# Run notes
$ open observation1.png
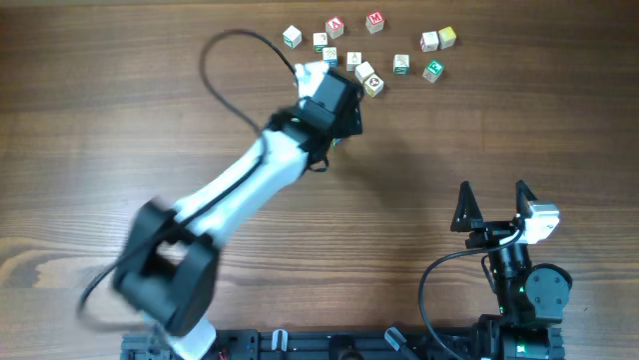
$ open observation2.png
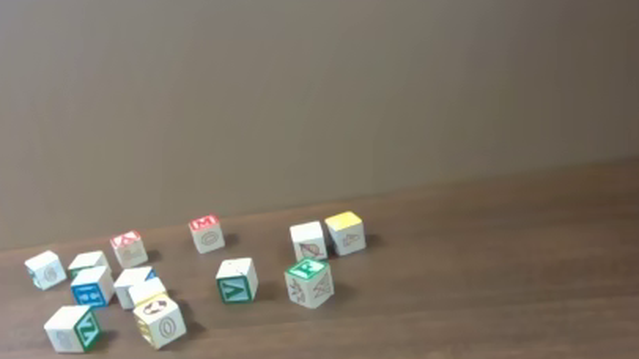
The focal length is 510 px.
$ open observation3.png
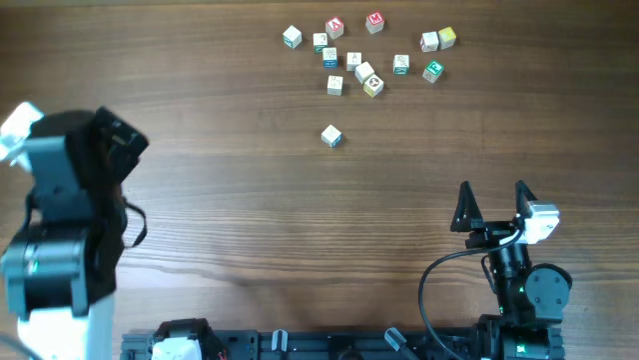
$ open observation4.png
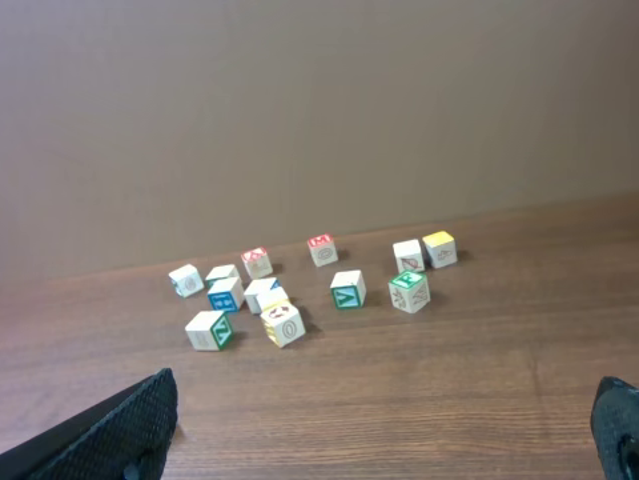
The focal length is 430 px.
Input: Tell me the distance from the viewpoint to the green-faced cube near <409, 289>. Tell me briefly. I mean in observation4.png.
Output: Measured from the camera, the green-faced cube near <409, 289> is 42.9 centimetres away.
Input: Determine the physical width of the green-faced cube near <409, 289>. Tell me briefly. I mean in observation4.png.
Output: The real-world width of the green-faced cube near <409, 289> is close to 4.1 centimetres.
